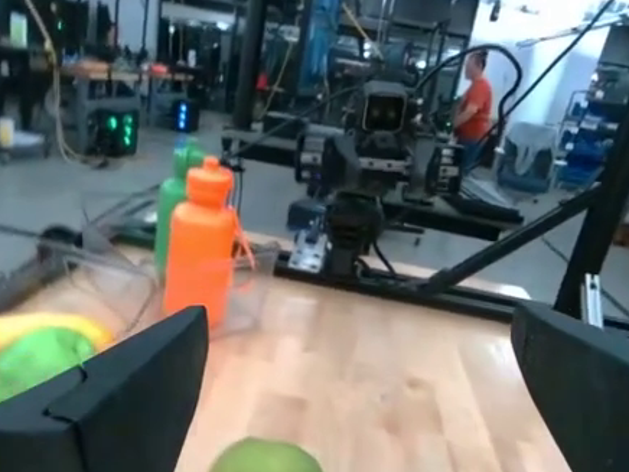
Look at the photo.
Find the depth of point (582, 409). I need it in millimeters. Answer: 83 millimeters
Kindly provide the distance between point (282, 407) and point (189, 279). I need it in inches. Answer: 7.0 inches
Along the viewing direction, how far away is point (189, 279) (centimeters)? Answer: 53.0 centimeters
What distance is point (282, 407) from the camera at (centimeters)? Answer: 45.5 centimeters
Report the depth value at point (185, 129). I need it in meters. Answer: 5.423 meters
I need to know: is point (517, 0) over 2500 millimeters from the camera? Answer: yes
